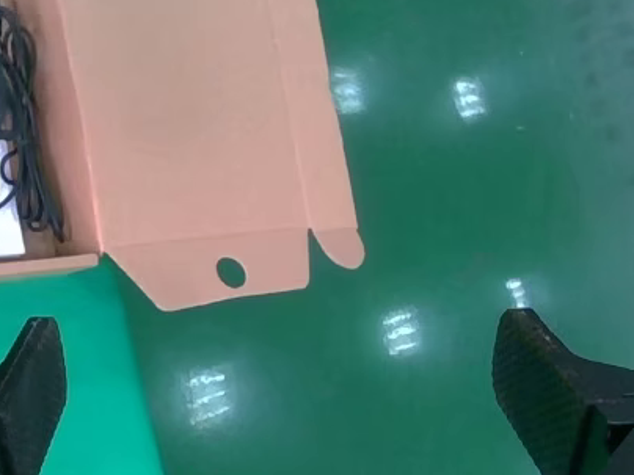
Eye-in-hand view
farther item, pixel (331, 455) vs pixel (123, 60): Pixel (331, 455).
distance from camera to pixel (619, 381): 0.123 m.
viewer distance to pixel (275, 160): 0.521 m.
